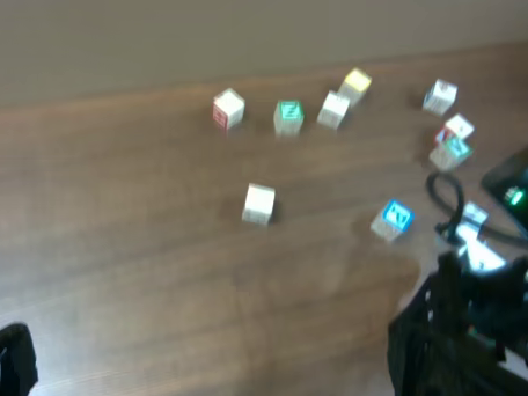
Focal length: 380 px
What is the Euclidean distance from the gripper fingertips to the wooden letter cube seen at (229,104)?
A) 75.1 cm
B) 136.2 cm
C) 41.4 cm
-> C
